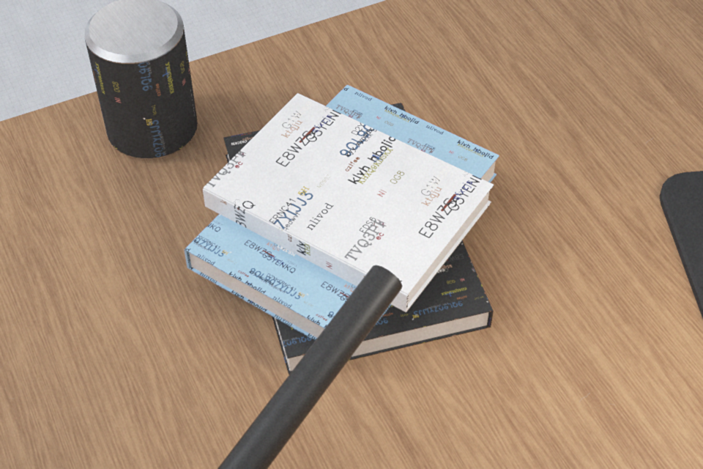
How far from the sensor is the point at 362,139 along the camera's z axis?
2.809 ft

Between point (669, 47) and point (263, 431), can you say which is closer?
point (263, 431)

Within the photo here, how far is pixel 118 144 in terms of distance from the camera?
3.023ft

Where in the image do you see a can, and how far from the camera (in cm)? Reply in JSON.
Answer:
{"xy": [142, 77], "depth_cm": 85.7}

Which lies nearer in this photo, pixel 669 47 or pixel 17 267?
pixel 17 267

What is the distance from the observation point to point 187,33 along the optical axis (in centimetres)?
211.3

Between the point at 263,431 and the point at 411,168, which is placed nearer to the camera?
the point at 263,431

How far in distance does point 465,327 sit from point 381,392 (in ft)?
0.258

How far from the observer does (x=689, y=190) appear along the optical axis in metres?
0.893

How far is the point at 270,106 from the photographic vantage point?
96.7cm

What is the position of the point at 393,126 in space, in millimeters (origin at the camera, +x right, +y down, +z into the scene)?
(32, -83, 892)

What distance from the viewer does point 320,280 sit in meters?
0.797

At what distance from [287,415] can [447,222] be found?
0.741 ft

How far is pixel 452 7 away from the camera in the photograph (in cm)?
104.9

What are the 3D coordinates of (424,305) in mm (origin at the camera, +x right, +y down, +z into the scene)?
(51, 50, 810)

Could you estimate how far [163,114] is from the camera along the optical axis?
892mm

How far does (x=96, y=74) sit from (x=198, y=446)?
29.7 cm

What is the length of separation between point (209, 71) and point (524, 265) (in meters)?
0.329
